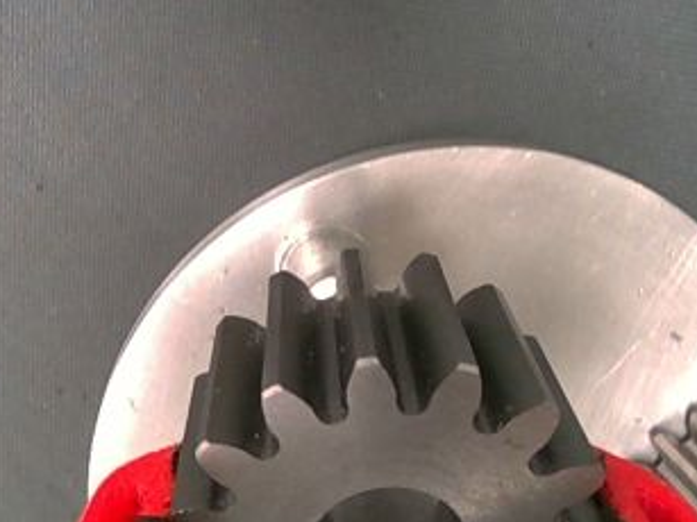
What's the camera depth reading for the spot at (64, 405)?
16.6 cm
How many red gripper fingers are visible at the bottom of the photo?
Two red fingers.
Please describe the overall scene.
A toothed metal gear is positioned between red gripper fingers at the bottom of the view. Beneath it lies a round, silver-coloured metal plate with a hole in it, resting on a plain grey surface. Part of another ridged metal piece is visible at the right edge.
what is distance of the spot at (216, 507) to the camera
8.1 cm
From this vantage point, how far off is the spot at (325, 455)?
7.9 cm
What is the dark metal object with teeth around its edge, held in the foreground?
It is a metal spur gear.
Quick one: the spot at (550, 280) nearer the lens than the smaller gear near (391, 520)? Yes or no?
no
